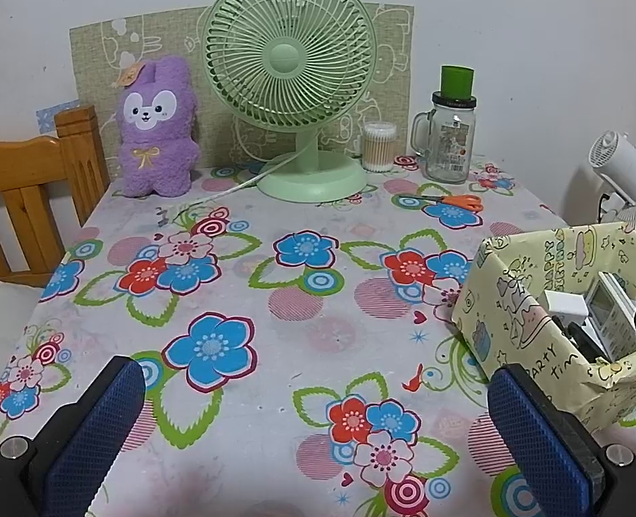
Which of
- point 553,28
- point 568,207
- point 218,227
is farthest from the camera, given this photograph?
point 568,207

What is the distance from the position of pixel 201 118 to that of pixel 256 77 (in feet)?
0.806

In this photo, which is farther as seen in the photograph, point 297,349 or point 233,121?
point 233,121

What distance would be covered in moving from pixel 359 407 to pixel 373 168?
0.473 m

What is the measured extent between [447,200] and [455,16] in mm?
354

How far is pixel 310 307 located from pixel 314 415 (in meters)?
0.125

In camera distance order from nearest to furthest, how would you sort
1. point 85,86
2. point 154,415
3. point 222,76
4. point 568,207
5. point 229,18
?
point 154,415 → point 229,18 → point 222,76 → point 85,86 → point 568,207

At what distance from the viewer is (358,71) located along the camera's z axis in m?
0.465

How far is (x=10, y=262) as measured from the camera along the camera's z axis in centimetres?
72.5

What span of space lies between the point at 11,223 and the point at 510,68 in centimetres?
103.7

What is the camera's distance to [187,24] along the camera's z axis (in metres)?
0.573

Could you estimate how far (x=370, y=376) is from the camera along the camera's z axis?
326 mm

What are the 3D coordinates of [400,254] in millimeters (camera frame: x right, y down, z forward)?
(96, -4, 475)

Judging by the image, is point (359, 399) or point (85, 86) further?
point (85, 86)

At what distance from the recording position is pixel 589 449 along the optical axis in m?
0.065

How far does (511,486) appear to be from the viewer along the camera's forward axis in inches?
9.19

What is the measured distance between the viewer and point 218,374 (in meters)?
0.328

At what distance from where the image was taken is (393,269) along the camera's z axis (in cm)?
45.0

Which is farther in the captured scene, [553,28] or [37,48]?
[553,28]

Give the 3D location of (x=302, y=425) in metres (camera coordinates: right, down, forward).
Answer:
(-0.011, 0.123, 0.289)

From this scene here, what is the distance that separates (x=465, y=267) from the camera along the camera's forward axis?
45.0 cm

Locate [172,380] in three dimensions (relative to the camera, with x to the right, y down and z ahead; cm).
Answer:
(-12.1, 10.2, 32.0)

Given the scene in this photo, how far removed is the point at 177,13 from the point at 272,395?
592mm
